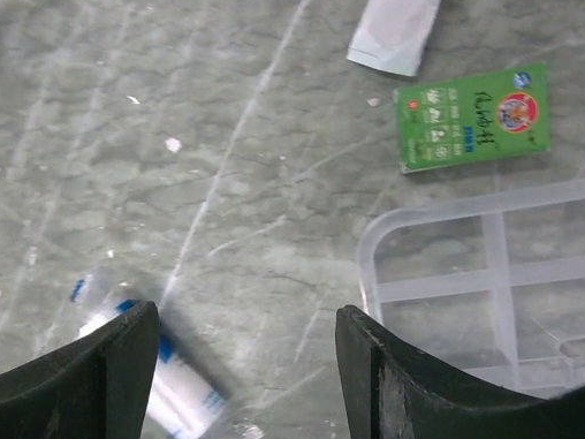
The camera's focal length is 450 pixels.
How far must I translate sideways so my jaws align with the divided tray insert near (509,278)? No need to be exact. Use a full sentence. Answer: Seen from the wrist camera, the divided tray insert near (509,278) is offset from the fingertips by 5 inches right.
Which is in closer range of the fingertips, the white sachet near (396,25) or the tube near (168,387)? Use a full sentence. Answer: Of the two candidates, the white sachet near (396,25) and the tube near (168,387), the one nearest the TCP is the tube.
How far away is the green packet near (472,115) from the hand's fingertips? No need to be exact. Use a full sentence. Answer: The green packet near (472,115) sits 5 inches from the gripper's fingertips.
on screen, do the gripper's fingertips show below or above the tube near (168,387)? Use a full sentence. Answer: In the image, the gripper's fingertips are above the tube near (168,387).
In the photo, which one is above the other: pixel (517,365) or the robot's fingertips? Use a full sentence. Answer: The robot's fingertips appear above pixel (517,365) in the photo.
